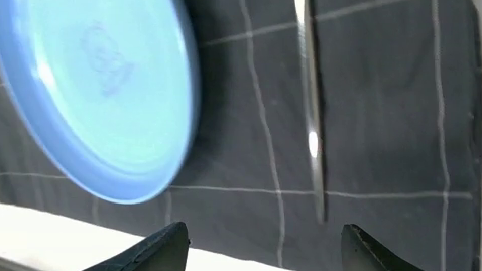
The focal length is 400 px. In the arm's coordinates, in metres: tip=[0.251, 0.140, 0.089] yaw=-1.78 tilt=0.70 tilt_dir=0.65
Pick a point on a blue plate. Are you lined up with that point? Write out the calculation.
Blue plate: at (86, 20)
Spot straight below the gripper: (344, 167)
Gap right in the picture ≈ -0.191 m
Gap up in the picture ≈ 0.067 m
Picture right, in the arm's axes = (cos(yaw), sin(yaw)) = (cos(-1.78), sin(-1.78)) = (-0.208, -0.978)
Picture up, in the arm's axes = (-sin(yaw), cos(yaw)) = (0.978, -0.208)
Move = gap right × picture right + gap up × picture up = -0.191 × (-0.208, -0.978) + 0.067 × (0.978, -0.208) = (0.105, 0.173) m
Target = tip + move = (0.251, 0.140) + (0.105, 0.173) = (0.356, 0.313) m
Distance to move = √(0.105² + 0.173²) = 0.202 m
Lined up (within 0.02 m)? 0.202 ≥ 0.02, so no
